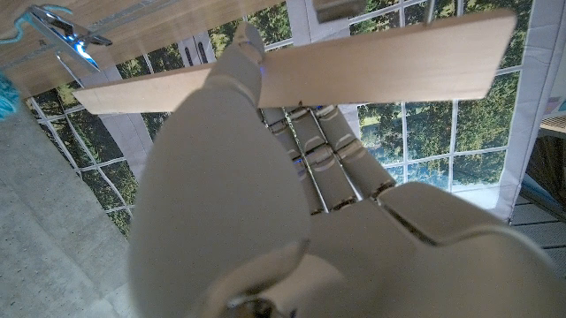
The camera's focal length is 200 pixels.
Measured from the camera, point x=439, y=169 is 62 centimetres away.
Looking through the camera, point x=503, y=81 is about 51 centimetres away.
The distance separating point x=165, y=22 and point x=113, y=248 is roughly 104 centimetres.
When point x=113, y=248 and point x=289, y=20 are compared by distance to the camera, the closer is point x=289, y=20.
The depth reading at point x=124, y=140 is 74 centimetres.
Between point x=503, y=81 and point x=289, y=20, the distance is 58 centimetres.
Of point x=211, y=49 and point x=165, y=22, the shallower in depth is point x=165, y=22.
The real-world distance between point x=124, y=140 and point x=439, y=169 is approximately 111 centimetres.
